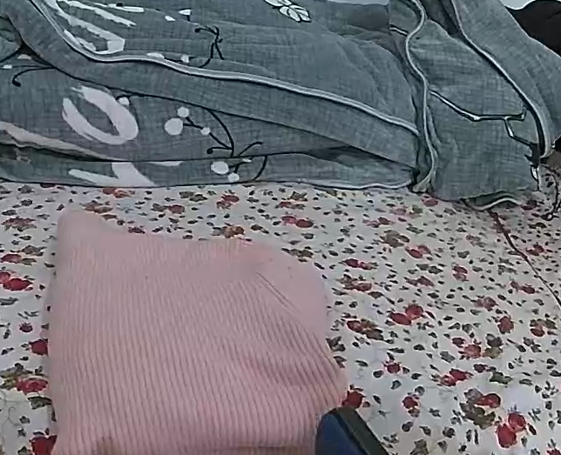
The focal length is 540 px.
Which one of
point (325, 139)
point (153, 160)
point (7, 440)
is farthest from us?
point (325, 139)

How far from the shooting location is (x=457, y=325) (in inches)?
20.03

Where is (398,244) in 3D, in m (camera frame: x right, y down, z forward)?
(0.146, 0.018, 0.649)

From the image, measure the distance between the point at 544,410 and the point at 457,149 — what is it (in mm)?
429

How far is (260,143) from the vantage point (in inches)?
27.43

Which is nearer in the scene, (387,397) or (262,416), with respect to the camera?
(262,416)

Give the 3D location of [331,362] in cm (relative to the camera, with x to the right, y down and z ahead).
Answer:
(3.3, 8.1, 32.2)

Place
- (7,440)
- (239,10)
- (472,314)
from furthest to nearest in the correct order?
(239,10)
(472,314)
(7,440)

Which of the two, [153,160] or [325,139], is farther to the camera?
[325,139]

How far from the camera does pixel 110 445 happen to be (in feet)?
0.88

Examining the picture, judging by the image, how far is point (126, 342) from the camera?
326 mm

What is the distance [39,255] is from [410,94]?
555 mm

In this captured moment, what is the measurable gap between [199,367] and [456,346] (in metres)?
0.28

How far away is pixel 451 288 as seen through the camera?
22.78 inches

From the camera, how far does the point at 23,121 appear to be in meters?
0.57

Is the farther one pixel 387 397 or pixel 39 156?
pixel 39 156

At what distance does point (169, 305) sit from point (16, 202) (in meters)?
0.31

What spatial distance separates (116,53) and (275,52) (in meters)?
0.22

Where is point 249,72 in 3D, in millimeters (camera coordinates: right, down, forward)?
(-33, -199, 677)

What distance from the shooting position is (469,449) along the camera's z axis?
0.36 meters

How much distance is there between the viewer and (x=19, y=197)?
0.57 meters

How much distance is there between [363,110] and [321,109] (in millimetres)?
64

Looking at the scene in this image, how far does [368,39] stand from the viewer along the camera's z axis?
2.807ft
